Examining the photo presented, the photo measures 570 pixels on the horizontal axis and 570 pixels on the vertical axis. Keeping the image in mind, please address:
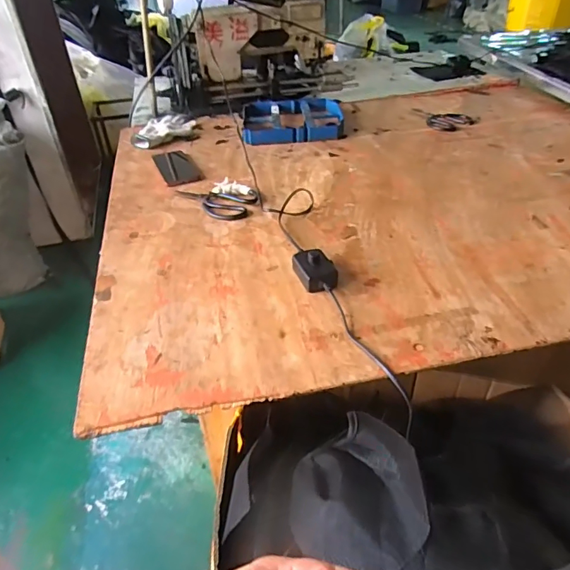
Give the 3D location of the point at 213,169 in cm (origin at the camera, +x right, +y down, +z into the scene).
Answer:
(-16.4, -26.6, 107.3)

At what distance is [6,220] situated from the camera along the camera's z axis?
5.970ft

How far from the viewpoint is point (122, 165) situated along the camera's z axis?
1099 millimetres

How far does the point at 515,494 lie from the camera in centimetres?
52.9

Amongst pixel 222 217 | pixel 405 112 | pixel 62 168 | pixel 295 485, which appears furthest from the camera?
pixel 62 168

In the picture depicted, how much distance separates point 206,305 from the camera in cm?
67.4

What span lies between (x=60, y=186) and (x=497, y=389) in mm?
1955

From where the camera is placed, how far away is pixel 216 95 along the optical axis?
1380mm

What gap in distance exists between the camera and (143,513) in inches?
47.34

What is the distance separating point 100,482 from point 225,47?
1.337 m

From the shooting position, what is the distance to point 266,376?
22.25 inches

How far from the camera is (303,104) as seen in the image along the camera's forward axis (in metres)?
1.320

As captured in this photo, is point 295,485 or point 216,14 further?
point 216,14

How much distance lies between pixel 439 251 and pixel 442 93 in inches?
35.06

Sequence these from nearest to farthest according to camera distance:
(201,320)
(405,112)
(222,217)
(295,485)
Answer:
(295,485), (201,320), (222,217), (405,112)

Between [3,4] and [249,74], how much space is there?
2.968 feet

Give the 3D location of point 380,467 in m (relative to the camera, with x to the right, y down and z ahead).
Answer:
(0.112, 0.215, 0.548)

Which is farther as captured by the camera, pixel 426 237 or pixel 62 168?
pixel 62 168

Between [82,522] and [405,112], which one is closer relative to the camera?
[82,522]

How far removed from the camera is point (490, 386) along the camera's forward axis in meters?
0.748

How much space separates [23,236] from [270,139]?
1.338 metres

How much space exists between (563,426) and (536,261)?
0.249 m

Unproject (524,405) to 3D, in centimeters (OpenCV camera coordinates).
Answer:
(37.4, 18.8, 72.7)
